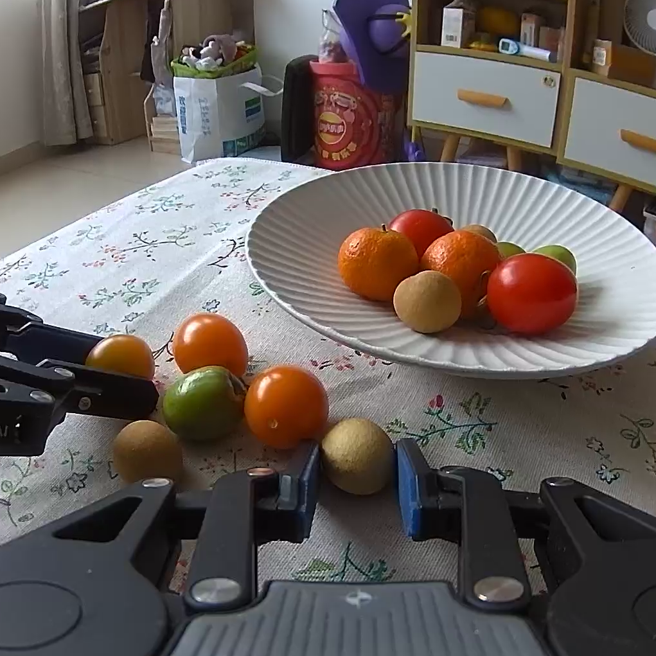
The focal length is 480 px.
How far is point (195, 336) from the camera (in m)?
0.186
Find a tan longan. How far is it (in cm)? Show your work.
Location: (358, 455)
Edges: (356, 417), (356, 495)
Apparent size = 495 - 417 = 78 px
Physical size: about 2.5 cm
Distance from the camera = focal length * physical size / apparent size = 480 * 2.5 / 78 = 15.4 cm
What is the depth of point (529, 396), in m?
0.187
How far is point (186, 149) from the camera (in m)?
1.495
